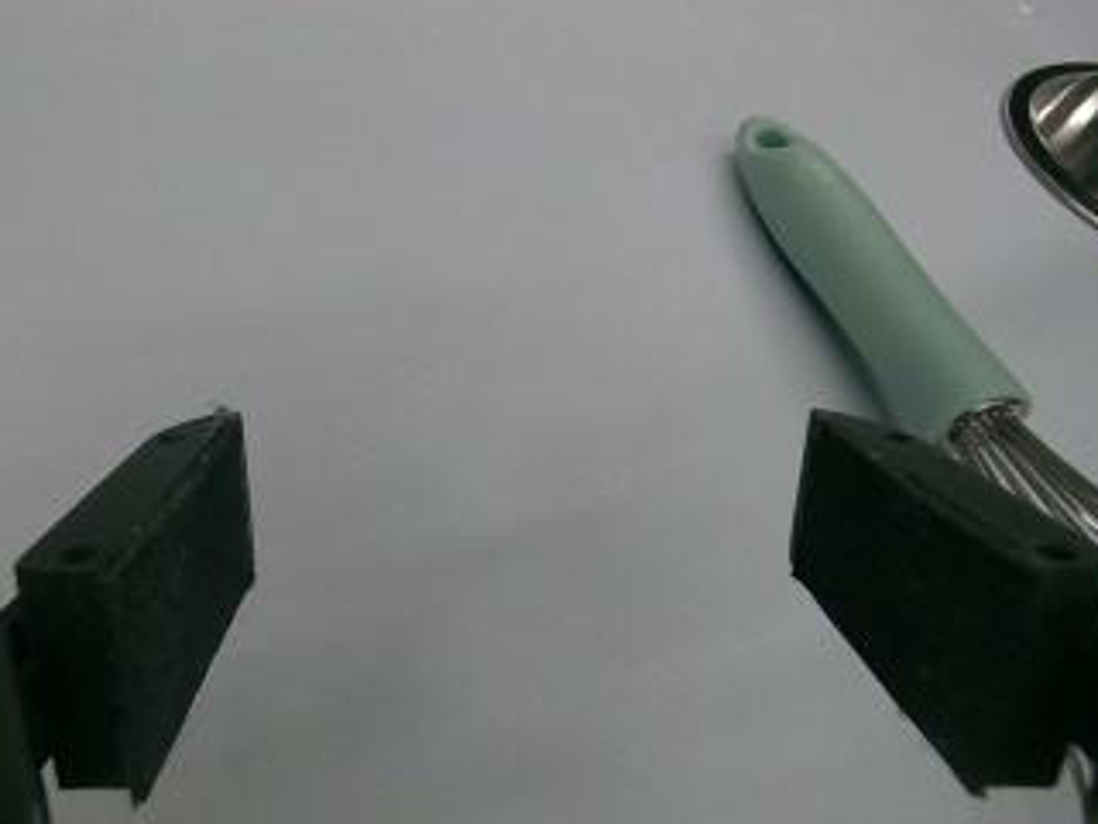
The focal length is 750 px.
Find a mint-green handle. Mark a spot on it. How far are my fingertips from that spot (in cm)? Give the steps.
Where the fingertips would meet: pixel (509, 461), depth: about 11.4 cm
Mint-green handle: pixel (938, 372), depth: about 16.4 cm
Forward = object depth - fingertip depth = 16.4 - 11.4 = 5.0 cm
Right of the fingertips: about 10.0 cm
Down from the fingertips: about -1.6 cm
Straight-line distance = sqrt(forward^2 + right^2 + down^2) = sqrt(5.0^2 + 10.0^2 + (-1.6)^2) = 11.3 cm
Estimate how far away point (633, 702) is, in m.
0.14
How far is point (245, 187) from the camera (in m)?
0.21
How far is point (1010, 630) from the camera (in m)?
0.07
